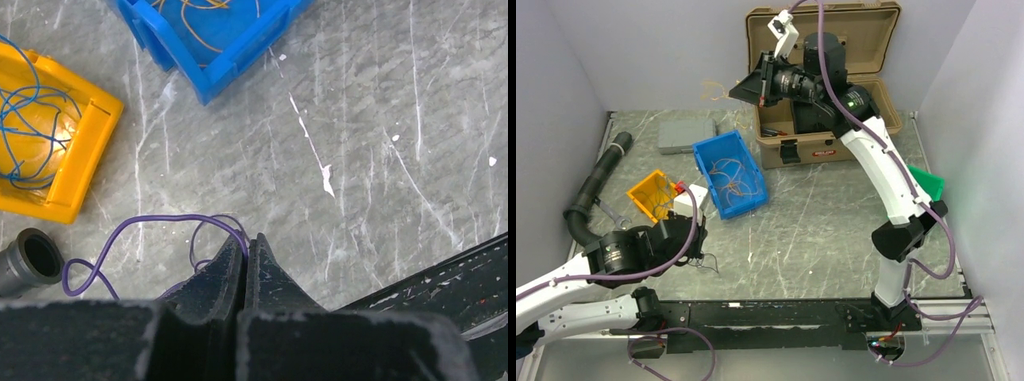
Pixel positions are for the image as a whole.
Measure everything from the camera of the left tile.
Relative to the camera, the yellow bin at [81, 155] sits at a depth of 0.32 m.
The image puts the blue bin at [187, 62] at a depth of 0.29 m.
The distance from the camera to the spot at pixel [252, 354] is 0.03 m.
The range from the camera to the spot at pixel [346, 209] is 0.36 m.
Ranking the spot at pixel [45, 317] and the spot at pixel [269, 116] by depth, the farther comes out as the spot at pixel [269, 116].
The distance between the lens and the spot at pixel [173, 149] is 0.36 m.
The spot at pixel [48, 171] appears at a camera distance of 0.35 m.
